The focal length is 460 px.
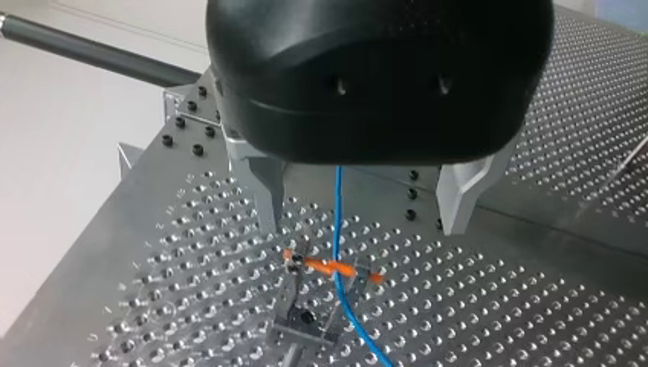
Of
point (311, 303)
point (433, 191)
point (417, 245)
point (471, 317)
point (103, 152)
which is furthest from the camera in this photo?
point (103, 152)

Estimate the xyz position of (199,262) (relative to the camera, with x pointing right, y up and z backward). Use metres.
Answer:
(-0.101, -0.050, -0.360)

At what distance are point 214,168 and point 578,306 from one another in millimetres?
351

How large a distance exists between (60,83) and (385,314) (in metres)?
1.531

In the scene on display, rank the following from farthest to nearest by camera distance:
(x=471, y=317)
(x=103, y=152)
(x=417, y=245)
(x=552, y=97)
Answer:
(x=103, y=152)
(x=552, y=97)
(x=417, y=245)
(x=471, y=317)

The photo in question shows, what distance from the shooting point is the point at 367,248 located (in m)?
0.406

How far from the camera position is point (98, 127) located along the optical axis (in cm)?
140.4

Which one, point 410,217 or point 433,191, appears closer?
point 410,217

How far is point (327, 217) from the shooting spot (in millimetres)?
420

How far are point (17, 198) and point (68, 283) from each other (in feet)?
3.464

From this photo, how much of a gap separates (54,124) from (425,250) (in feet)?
4.384

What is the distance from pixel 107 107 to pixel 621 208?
142.6 cm

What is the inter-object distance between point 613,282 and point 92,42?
2.089 feet

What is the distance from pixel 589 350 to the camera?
38.6 cm

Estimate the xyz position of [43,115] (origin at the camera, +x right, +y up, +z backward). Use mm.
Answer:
(-855, 247, -1394)

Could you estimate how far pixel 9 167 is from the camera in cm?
124.2

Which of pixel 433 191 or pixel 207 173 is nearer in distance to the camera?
pixel 207 173

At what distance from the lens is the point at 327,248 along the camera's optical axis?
0.396 m

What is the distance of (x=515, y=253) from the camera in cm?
44.6

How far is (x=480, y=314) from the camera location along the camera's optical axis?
1.264 ft

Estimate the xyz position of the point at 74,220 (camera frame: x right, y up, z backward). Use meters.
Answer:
(-0.641, -0.058, -1.172)

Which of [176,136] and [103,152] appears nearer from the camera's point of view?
[176,136]

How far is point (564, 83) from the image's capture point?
73.7 centimetres
